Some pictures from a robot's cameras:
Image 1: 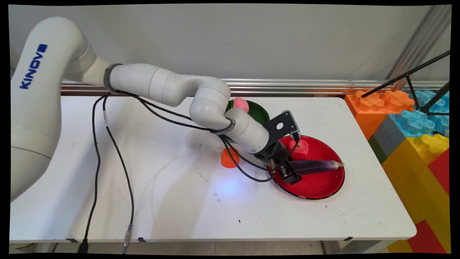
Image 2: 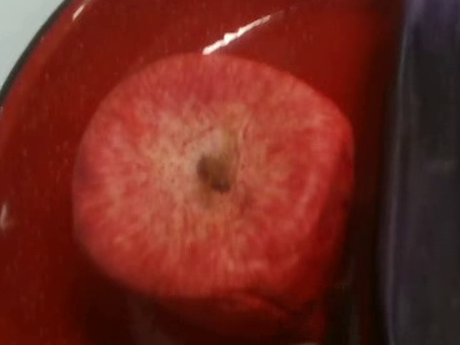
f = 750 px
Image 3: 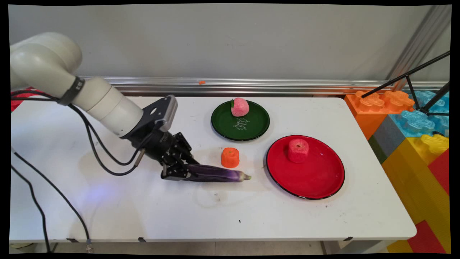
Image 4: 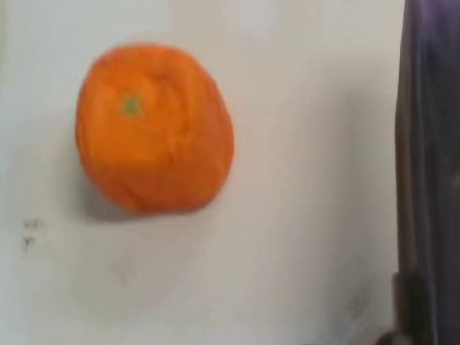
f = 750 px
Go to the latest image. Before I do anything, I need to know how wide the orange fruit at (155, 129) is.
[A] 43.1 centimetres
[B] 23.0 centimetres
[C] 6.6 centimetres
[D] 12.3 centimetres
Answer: [C]
